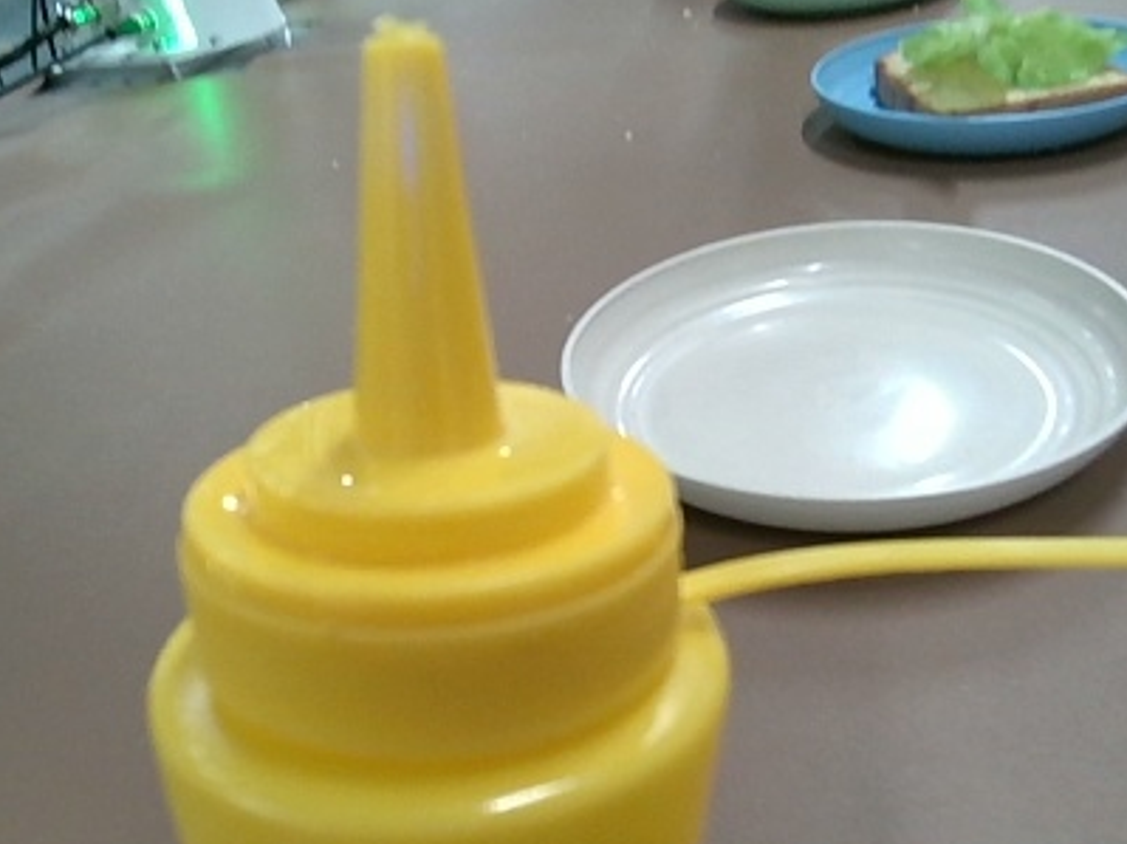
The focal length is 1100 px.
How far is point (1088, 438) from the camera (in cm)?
31.5
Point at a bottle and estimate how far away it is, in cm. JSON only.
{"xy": [439, 692], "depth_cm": 7.2}
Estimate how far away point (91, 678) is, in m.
0.327
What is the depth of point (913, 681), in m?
0.281
